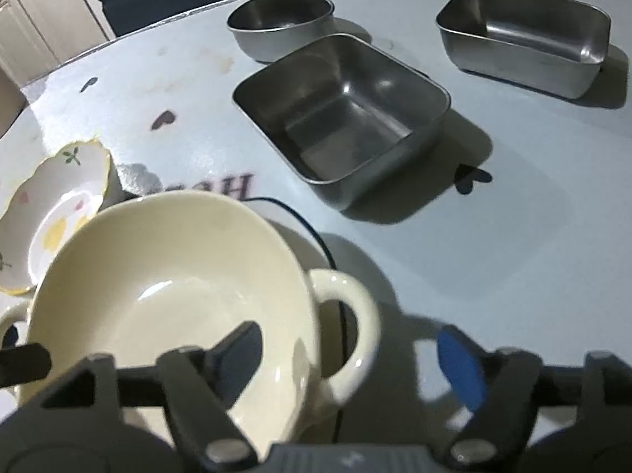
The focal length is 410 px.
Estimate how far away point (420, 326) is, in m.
0.213
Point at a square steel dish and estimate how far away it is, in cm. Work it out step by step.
Position in the image: (346, 113)
Edge pixels: (284, 159), (397, 60)
Apparent size = sqrt((397 - 284)^2 + (159 - 60)^2) = 150 px
Physical size: about 10.6 cm
Depth = focal length * physical size / apparent size = 410 * 10.6 / 150 = 29.0 cm
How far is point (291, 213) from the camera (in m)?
0.263
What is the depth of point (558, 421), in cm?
16.4
